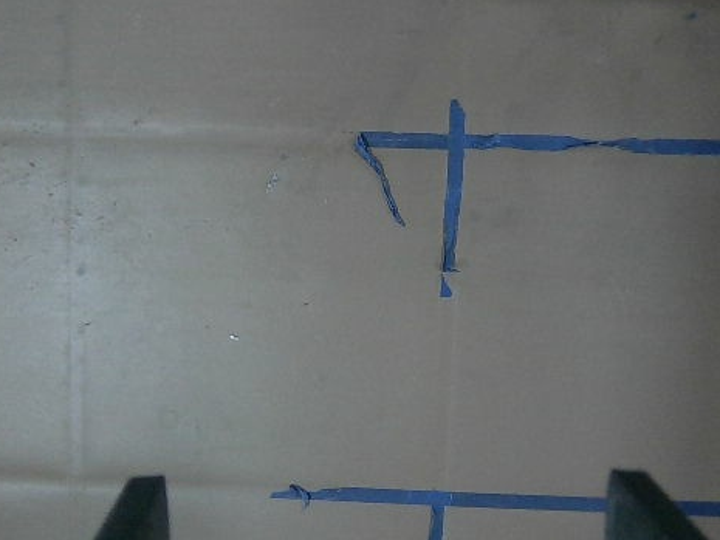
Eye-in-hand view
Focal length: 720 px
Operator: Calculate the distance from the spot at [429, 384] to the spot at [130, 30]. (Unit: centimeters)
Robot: 30.3
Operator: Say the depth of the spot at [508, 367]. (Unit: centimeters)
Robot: 48.6
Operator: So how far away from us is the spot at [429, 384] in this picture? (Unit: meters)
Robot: 0.488
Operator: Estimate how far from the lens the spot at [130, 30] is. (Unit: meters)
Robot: 0.450
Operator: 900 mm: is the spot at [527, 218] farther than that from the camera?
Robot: nope
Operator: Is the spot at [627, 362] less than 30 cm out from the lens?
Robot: nope
